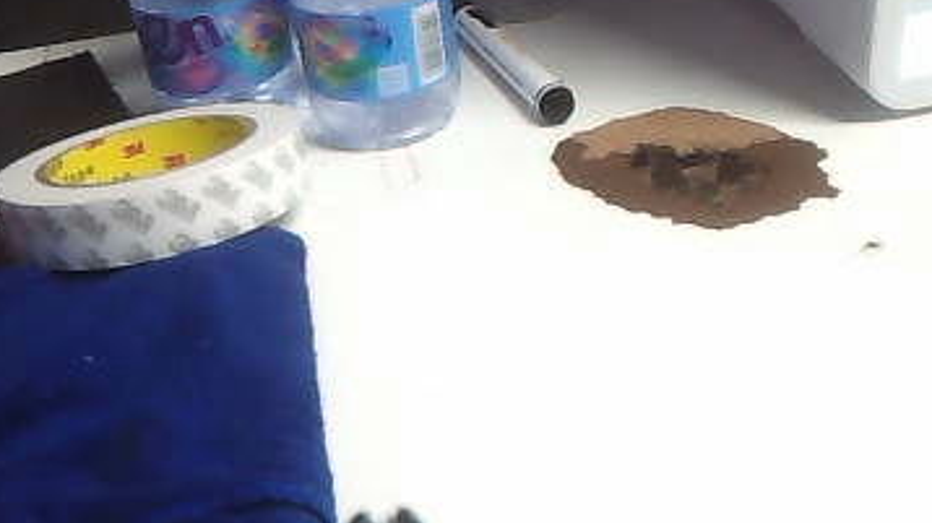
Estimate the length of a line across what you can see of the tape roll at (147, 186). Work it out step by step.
True span ≈ 11.2 cm
Edge pixels: (3, 227), (305, 147)
Span in the image = √((305 - 3)² + (227 - 147)²) = 312 px
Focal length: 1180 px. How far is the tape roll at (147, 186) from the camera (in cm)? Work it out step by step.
Distance from the camera = focal length × true span / span in the image = 1180 × 11.2 / 312 = 42.4 cm
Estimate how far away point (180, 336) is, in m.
0.36
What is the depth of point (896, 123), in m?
0.45
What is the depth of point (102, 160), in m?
0.46
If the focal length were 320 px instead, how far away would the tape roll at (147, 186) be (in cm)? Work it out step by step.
Distance from the camera = focal length × true span / span in the image = 320 × 11.2 / 312 = 11.5 cm
